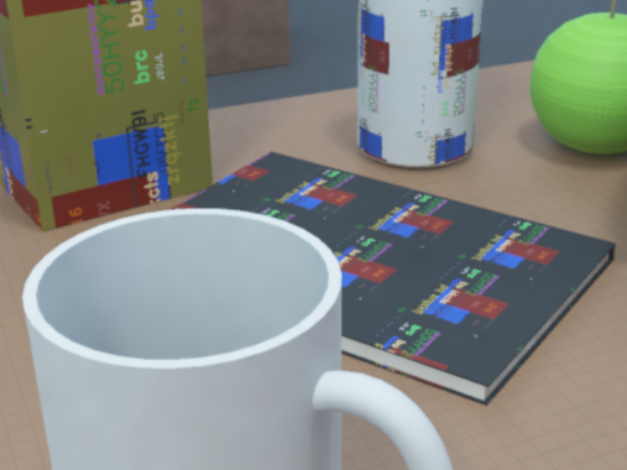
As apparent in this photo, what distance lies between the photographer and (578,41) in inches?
22.84

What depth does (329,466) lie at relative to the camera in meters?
0.278

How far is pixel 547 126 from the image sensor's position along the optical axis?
0.605 metres

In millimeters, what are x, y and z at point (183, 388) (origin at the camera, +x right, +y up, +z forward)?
(-29, -34, 238)

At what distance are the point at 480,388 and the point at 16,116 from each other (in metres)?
0.259

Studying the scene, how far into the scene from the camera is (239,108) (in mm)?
684

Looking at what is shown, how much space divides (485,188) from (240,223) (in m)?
0.299

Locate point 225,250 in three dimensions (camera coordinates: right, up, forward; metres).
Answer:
(-0.025, -0.004, 0.306)

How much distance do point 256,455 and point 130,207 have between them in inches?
12.69

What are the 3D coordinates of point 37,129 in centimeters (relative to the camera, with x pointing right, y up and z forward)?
(-12.9, 4.9, 51.5)

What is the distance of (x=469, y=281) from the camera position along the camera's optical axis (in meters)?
0.472

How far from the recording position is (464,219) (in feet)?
1.719

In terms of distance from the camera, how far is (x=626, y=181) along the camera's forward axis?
58.3 centimetres

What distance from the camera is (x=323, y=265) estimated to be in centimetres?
27.9

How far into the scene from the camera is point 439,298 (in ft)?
1.506
